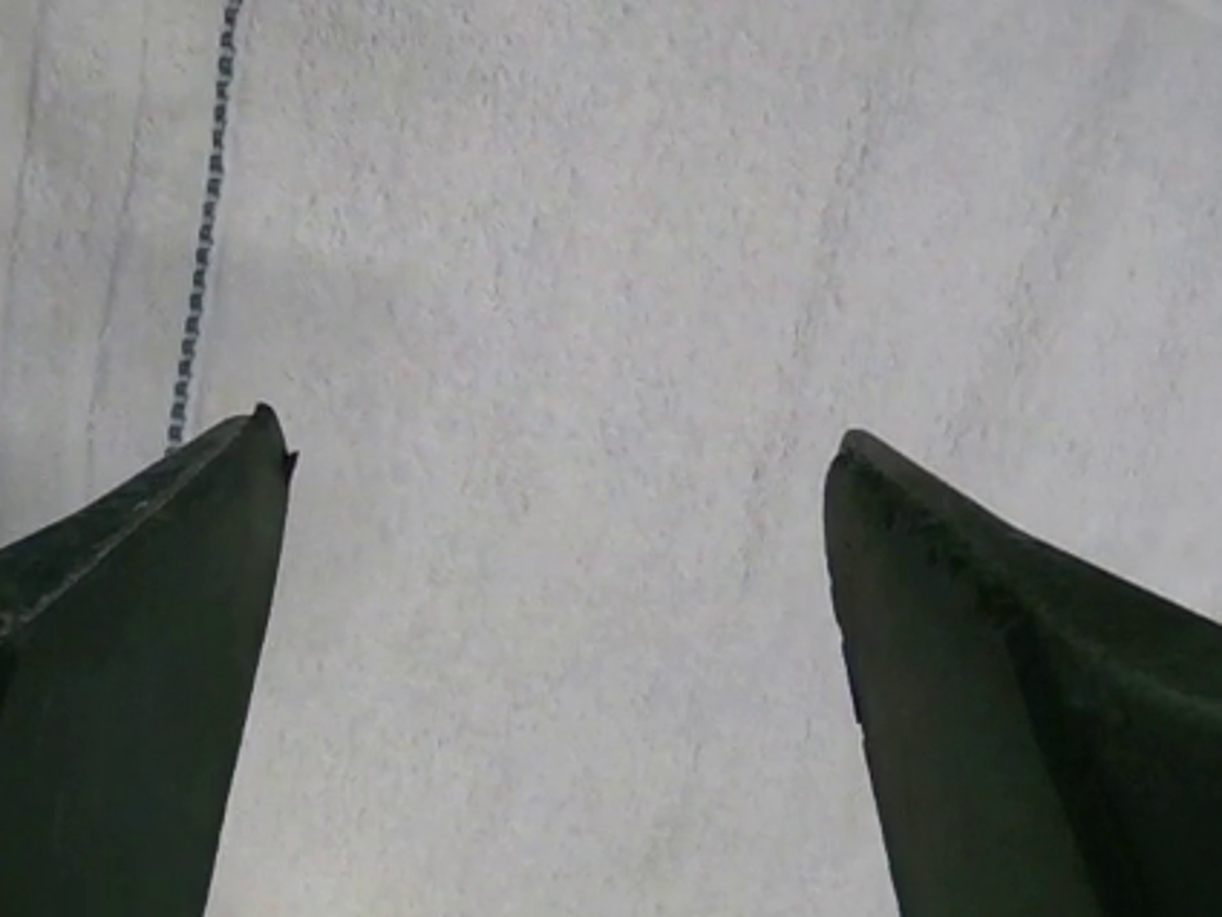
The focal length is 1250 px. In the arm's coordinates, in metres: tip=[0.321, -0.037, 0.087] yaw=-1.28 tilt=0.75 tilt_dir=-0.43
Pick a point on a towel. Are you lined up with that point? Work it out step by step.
Towel: pixel (318, 67)
Where the gripper would land if lowered vertically: (327, 278)
Gap right in the image ≈ 0.001 m
Gap up in the image ≈ 0.035 m
Image right, in the arm's axes = (cos(yaw), sin(yaw)) = (cos(-1.28), sin(-1.28)) = (0.287, -0.958)
Image up, in the arm's axes = (-sin(yaw), cos(yaw)) = (0.958, 0.287)
Move = gap right × image right + gap up × image up = 0.001 × (0.287, -0.958) + 0.035 × (0.958, 0.287) = (0.034, 0.009) m
Target = tip + move = (0.321, -0.037) + (0.034, 0.009) = (0.355, -0.028) m
Length of the move = √(0.034² + 0.009²) = 0.035 m
Lined up (within 0.02 m)? 0.035 ≥ 0.02, so no
